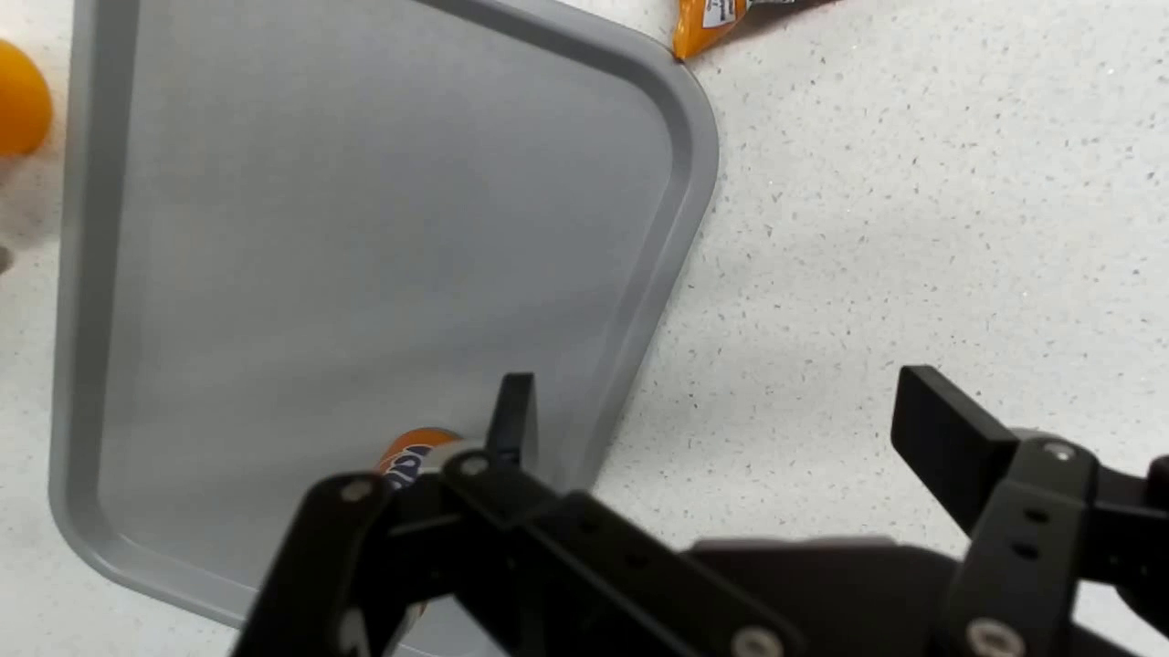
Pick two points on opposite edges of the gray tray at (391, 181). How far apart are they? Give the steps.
Physical span ≈ 31.8 cm
Edge pixels: (60, 296), (655, 325)
Apparent span = √((655 - 60)² + (325 - 296)²) = 596 px
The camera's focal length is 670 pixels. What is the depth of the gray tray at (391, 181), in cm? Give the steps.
Distance = focal length × physical span / apparent span = 670 × 31.8 / 596 = 35.7 cm
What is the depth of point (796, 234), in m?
0.320
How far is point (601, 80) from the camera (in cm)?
30.5
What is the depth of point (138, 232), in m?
0.359
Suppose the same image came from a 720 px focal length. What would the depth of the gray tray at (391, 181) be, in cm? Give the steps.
Distance = focal length × physical span / apparent span = 720 × 31.8 / 596 = 38.4 cm
